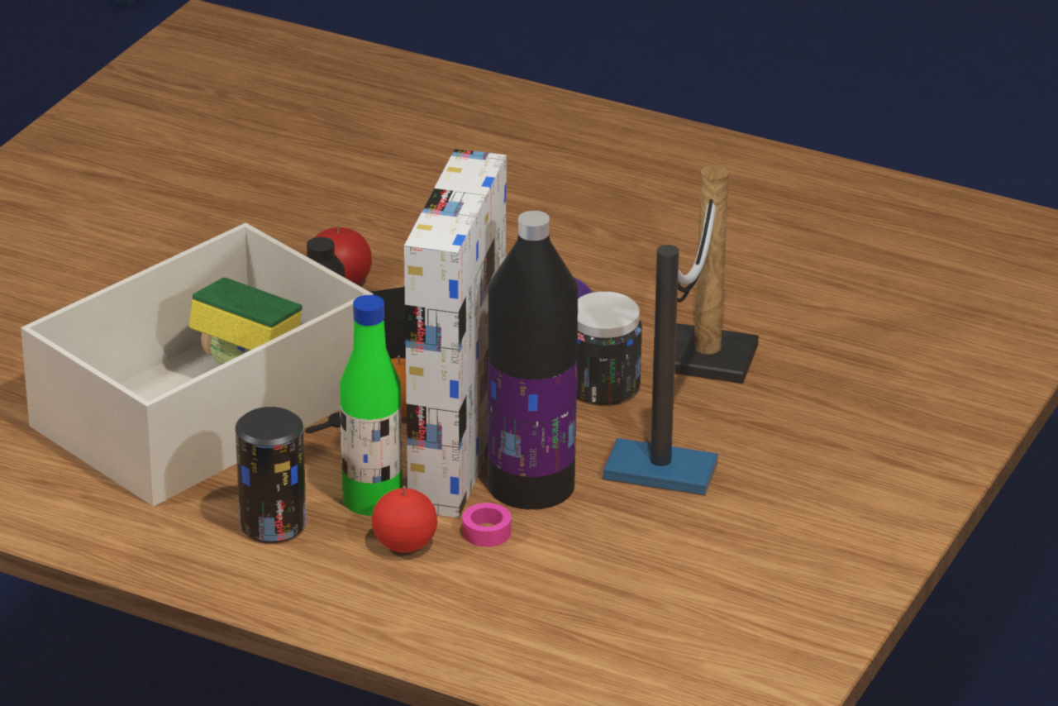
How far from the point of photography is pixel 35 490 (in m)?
3.457

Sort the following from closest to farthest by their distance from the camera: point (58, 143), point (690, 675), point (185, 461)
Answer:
point (690, 675) → point (185, 461) → point (58, 143)

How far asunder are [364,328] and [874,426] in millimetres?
578

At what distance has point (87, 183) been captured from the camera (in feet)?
13.040

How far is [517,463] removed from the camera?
340.8 cm

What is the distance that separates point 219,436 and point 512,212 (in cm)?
59.9

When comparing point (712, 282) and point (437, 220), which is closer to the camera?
point (437, 220)

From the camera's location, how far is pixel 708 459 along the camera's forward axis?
11.438 feet

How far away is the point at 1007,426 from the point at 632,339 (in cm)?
39.9

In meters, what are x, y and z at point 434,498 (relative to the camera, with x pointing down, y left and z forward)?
(0.144, 0.094, 3.415)

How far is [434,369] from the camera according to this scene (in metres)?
3.333

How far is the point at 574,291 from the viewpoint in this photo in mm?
3335

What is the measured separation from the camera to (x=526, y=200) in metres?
3.950

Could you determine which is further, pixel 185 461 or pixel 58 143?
pixel 58 143

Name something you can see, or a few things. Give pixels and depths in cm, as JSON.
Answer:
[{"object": "bottle", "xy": [532, 372], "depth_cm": 334.7}, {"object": "sponge", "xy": [242, 313], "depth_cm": 353.4}]

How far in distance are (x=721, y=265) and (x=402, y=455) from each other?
39.2 cm

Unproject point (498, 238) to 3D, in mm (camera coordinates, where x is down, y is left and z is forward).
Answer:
(-114, 30, 3430)

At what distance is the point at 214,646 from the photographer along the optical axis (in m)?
4.242
